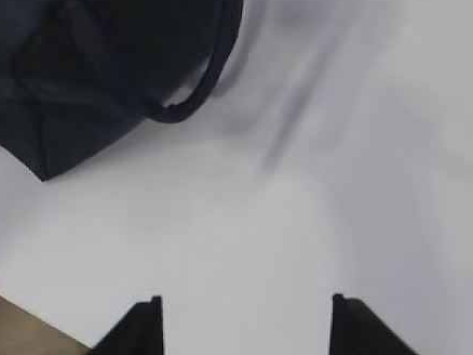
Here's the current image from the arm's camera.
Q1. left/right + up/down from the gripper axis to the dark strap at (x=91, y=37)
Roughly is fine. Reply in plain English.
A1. The in-plane displacement from the gripper axis to the dark strap at (x=91, y=37) amounts to 78 mm left and 46 mm up.

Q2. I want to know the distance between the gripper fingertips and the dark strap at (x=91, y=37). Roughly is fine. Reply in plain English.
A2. The straight-line distance between the gripper tips and the dark strap at (x=91, y=37) is 220 mm.

